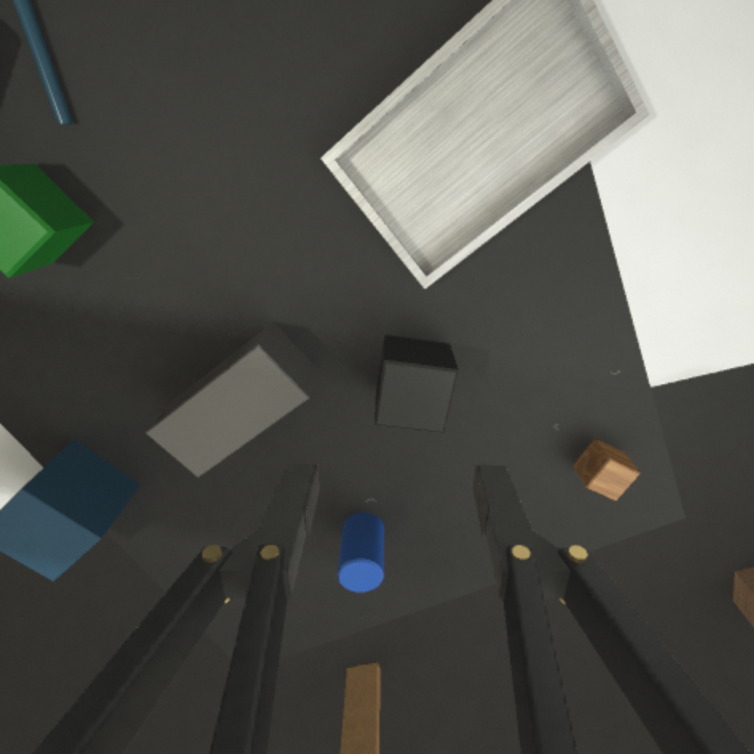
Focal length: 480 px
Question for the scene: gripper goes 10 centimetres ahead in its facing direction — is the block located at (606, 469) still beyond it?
No
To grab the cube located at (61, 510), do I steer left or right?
left
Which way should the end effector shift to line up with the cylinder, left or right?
left
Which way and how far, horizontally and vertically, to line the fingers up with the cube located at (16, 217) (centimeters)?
left by 14.7; up by 7.7
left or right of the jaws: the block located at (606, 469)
right
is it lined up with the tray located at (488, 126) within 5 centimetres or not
No
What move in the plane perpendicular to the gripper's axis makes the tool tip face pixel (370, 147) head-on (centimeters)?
left by 1.1; up by 10.0
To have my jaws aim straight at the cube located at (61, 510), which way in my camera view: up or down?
down
